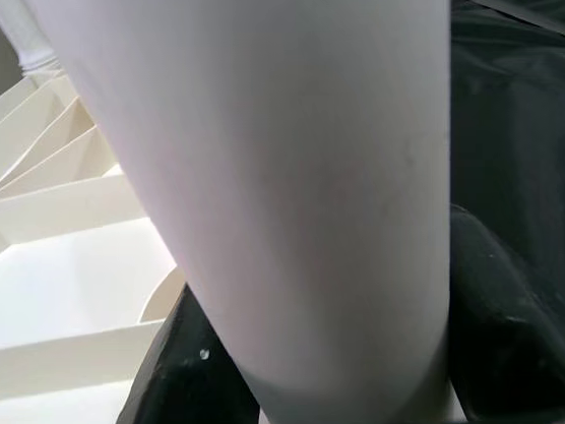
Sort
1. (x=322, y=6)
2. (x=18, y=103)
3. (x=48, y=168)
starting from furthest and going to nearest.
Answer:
(x=18, y=103) → (x=48, y=168) → (x=322, y=6)

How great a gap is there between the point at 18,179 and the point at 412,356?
0.28 metres

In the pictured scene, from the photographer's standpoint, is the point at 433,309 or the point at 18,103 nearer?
the point at 433,309

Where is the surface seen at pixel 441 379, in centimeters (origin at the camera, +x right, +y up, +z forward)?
(2.5, -2.6, 6.4)

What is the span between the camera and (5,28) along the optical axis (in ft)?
1.50

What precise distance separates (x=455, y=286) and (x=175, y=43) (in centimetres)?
4.9

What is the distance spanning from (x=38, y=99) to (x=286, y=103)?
17.17 inches

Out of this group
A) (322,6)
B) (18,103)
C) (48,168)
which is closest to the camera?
(322,6)

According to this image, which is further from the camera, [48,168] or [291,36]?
[48,168]

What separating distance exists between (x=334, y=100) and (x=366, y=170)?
0.035ft

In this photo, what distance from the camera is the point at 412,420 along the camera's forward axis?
0.06m

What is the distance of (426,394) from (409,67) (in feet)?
0.16

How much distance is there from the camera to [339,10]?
0.04m

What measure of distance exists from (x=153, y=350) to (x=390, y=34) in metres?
0.06

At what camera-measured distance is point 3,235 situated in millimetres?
242

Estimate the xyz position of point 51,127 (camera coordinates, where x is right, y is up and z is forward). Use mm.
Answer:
(-178, 65, 322)

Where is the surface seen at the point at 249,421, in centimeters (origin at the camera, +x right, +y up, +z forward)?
(-0.5, -3.3, 6.6)

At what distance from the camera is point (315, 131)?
4.9cm

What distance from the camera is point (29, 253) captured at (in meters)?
0.23

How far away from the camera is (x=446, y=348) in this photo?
0.06 m

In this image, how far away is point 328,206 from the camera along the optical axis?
54 mm

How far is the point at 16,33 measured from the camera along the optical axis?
46.1cm
